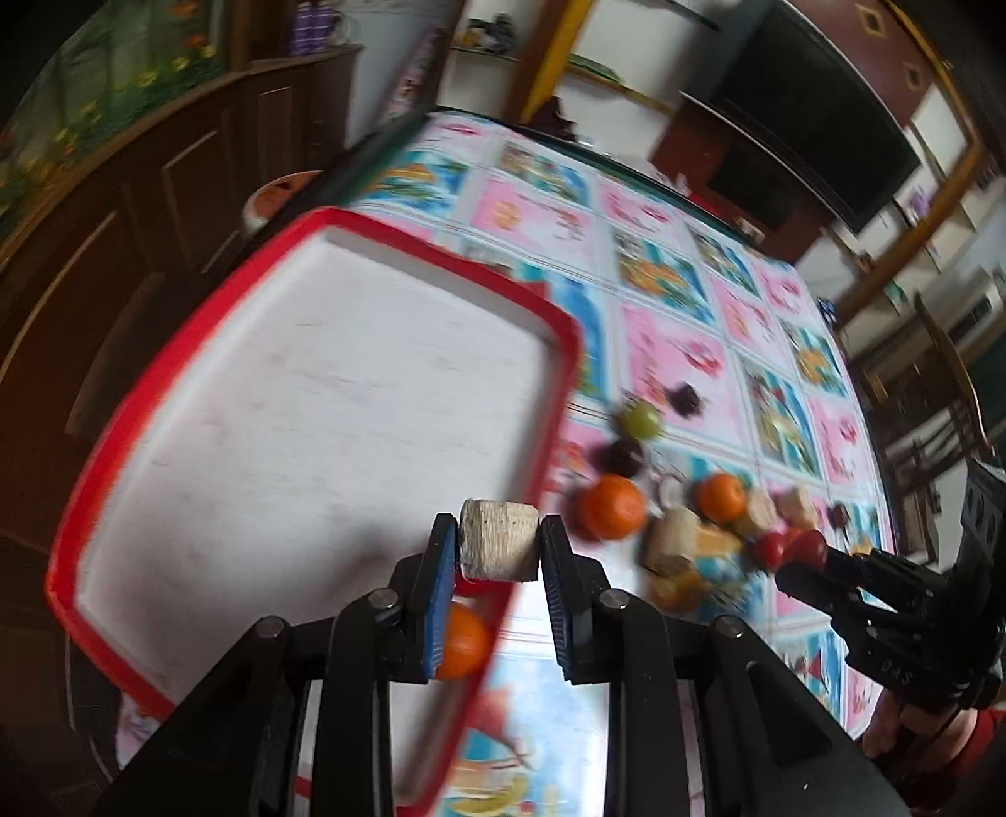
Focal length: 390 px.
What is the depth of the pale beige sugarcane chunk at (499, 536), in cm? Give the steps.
Physical span ≈ 2.4 cm
Edges: (498, 582), (500, 501)
Span in the image = √((500 - 498)² + (582 - 501)²) = 81 px
Distance from the camera = focal length · physical span / span in the image = 390 · 2.4 / 81 = 11.6 cm
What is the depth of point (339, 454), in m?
0.18
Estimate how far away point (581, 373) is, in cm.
26.4
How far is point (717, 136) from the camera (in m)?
1.07
